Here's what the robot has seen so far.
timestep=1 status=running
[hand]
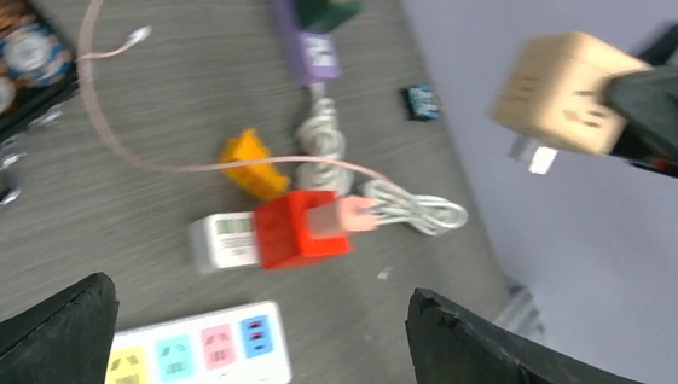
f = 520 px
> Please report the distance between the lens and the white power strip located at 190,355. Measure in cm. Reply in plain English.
It's roughly 40.1 cm from the lens.
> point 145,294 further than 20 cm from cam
yep
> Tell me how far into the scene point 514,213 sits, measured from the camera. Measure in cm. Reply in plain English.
It's about 90.5 cm away.
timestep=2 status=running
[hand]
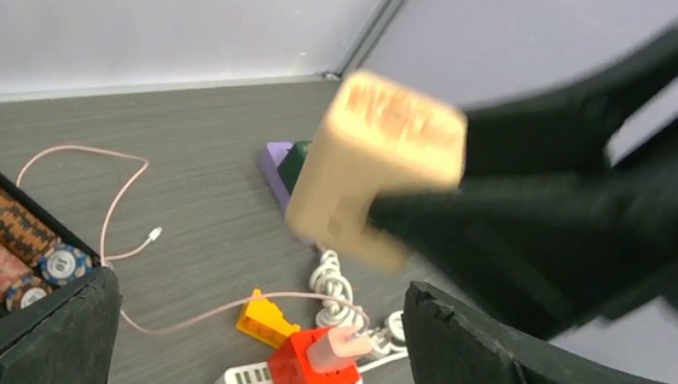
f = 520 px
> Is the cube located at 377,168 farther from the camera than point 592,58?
nope
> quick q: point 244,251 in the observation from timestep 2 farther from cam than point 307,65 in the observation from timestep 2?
nope
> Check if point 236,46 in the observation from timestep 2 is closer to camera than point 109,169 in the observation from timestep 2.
nope
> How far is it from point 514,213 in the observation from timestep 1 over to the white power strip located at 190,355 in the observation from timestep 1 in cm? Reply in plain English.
Roughly 65.4 cm.
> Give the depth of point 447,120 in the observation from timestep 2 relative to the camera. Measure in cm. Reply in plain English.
About 22.2 cm.
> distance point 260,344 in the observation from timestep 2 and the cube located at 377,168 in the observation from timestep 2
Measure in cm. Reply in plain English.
~42.0 cm
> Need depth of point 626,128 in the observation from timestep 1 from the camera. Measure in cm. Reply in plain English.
I'd estimate 39.3 cm.
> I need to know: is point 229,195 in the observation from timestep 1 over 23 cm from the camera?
yep
